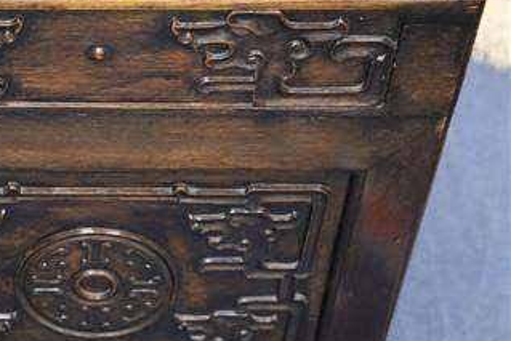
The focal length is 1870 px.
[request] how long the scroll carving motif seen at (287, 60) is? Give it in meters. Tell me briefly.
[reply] Around 0.125m long.
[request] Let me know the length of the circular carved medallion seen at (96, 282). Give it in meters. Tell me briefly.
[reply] That's around 0.102m.
